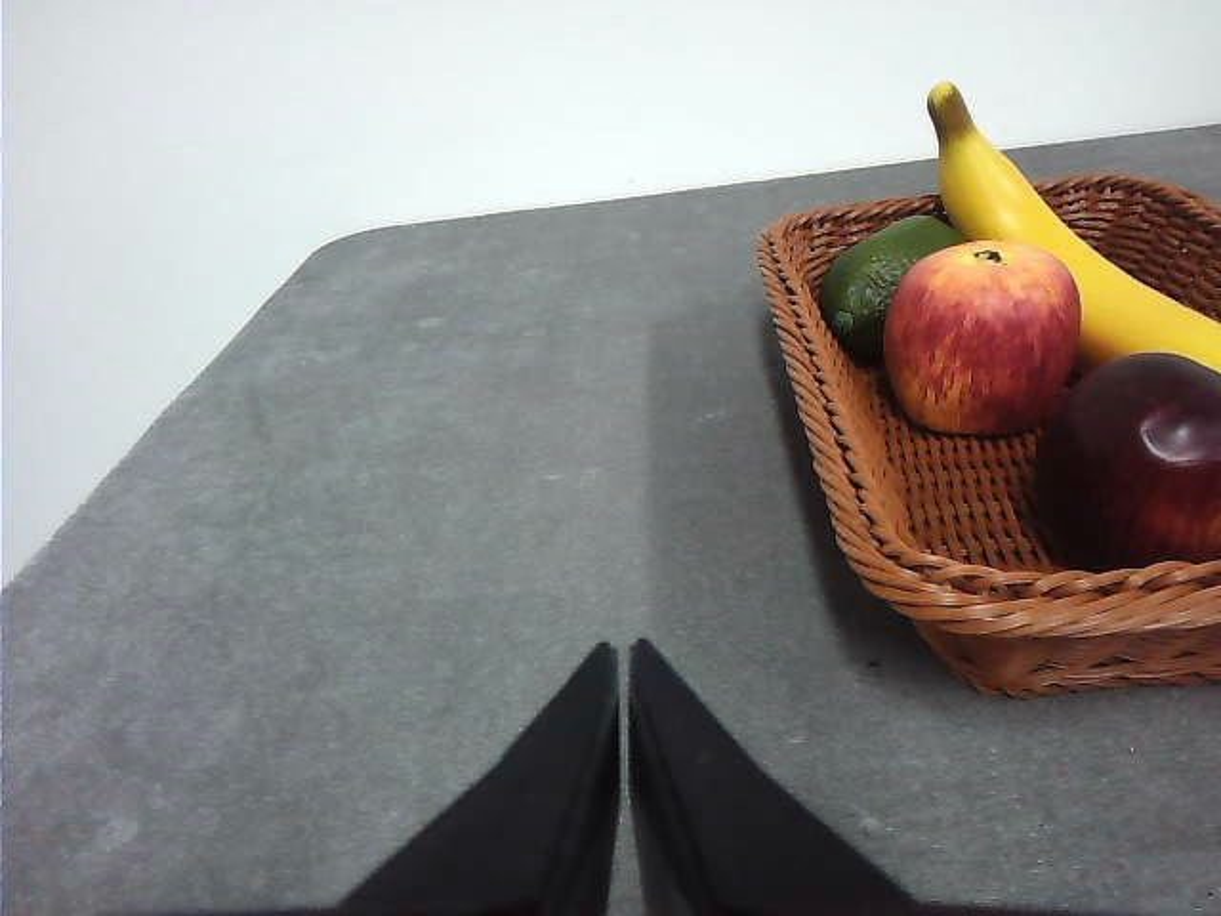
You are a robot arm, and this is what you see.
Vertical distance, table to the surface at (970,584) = 6.0 cm
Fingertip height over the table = 11.4 cm
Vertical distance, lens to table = 20.6 cm
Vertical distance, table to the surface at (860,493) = 5.8 cm
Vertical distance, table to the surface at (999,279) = 7.5 cm
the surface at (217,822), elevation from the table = 0.0 cm
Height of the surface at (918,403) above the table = 2.7 cm
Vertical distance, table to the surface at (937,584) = 5.9 cm
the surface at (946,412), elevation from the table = 2.6 cm
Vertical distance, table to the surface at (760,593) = 0.0 cm
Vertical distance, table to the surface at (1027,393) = 3.6 cm
